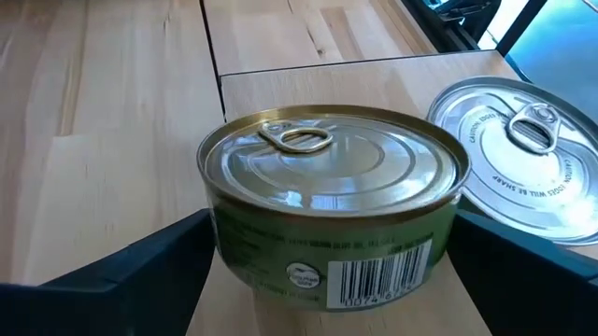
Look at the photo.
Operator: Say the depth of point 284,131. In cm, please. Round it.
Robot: Around 11 cm.
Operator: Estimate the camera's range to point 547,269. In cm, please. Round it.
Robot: About 7 cm from the camera.
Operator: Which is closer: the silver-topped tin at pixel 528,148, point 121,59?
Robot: Pretty sure it's the silver-topped tin at pixel 528,148.
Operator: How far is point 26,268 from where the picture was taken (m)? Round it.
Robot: Close to 0.16 m.
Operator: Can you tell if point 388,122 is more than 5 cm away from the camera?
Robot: yes
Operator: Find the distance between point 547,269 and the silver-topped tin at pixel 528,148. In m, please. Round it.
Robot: They're about 0.08 m apart.
